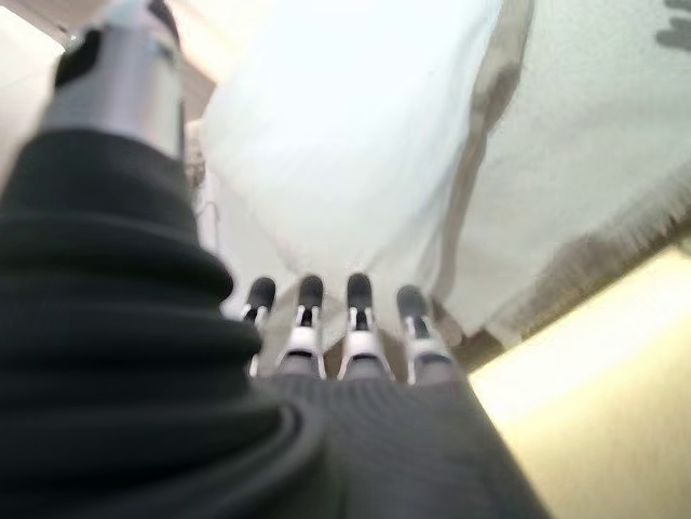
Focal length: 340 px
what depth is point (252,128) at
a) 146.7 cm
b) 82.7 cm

b

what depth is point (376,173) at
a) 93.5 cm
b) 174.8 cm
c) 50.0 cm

c

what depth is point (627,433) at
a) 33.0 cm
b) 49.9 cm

b

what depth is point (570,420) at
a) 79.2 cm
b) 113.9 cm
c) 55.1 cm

c

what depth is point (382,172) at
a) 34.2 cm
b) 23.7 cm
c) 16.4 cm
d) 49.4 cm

d

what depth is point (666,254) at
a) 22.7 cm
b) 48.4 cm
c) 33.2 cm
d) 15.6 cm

b

